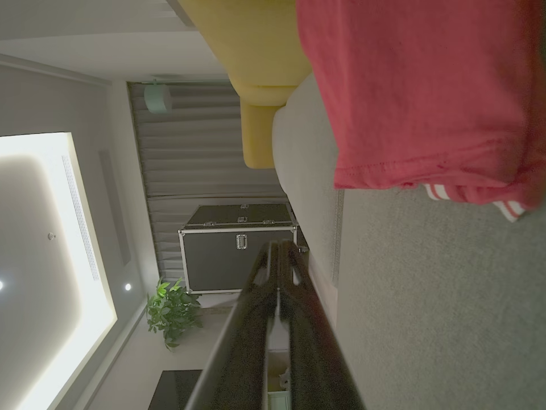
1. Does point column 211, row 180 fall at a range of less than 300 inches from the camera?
Yep
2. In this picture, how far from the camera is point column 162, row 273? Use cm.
About 404.4 centimetres from the camera.
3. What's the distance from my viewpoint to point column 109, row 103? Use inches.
The camera is 134.0 inches from point column 109, row 103.
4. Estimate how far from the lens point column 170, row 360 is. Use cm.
Around 300.3 centimetres.
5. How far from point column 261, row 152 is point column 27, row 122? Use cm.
Approximately 193.8 centimetres.
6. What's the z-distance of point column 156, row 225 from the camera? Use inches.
152.0 inches, roughly.
